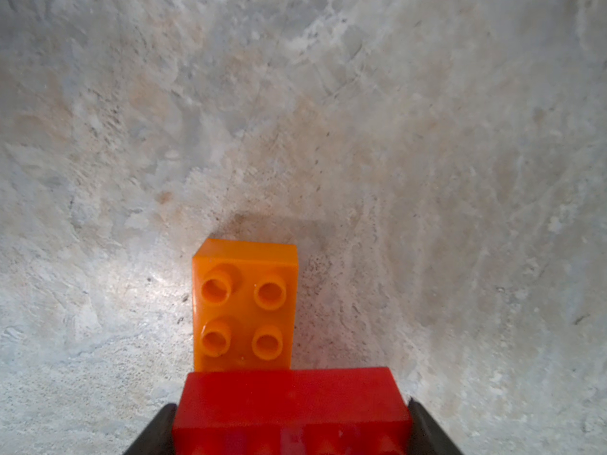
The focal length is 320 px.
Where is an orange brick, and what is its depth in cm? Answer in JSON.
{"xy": [245, 307], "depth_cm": 9.0}
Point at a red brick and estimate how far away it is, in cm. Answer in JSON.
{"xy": [286, 431], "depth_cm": 7.5}
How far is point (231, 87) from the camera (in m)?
0.102
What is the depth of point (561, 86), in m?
0.103
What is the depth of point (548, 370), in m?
0.129
